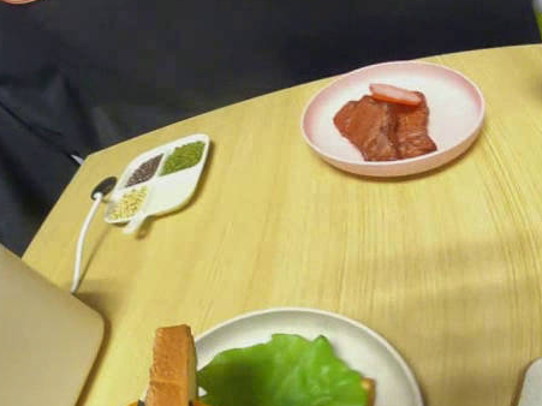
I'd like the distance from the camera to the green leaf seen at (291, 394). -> Seen from the camera, the green leaf seen at (291, 394) lies at a depth of 8.7 in.
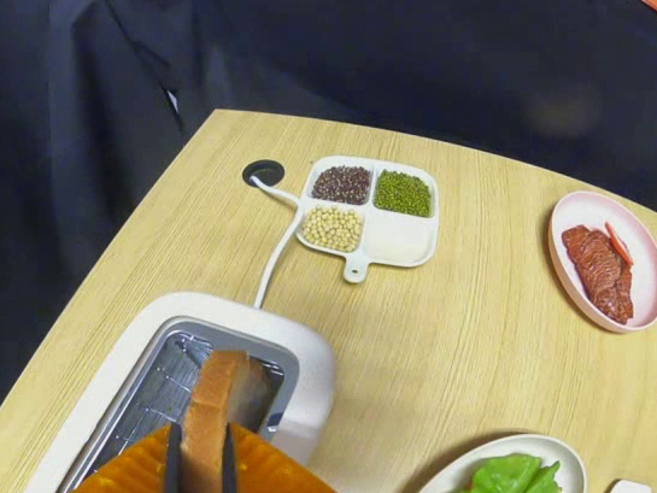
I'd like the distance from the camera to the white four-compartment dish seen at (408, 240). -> Seen from the camera, the white four-compartment dish seen at (408, 240) lies at a depth of 16.6 in.
